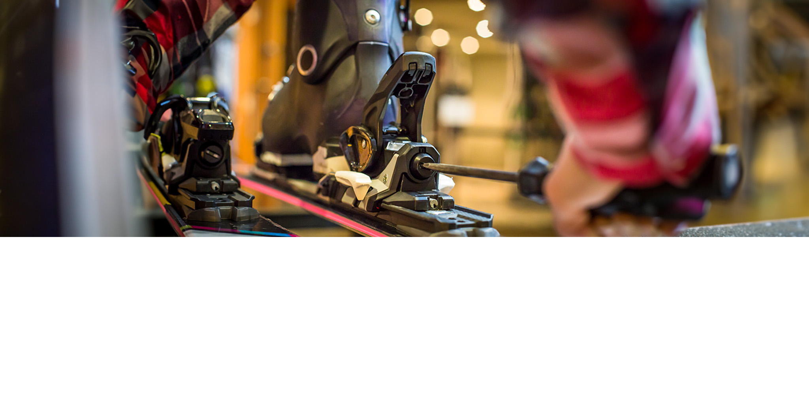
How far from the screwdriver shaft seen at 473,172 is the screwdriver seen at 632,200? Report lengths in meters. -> roughly 0.145 m
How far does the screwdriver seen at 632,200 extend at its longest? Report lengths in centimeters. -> It's 25.0 cm long.
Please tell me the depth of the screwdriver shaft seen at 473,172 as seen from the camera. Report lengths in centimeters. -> Approximately 57.5 cm.
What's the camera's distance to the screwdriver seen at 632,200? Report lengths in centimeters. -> Close to 50.0 cm.
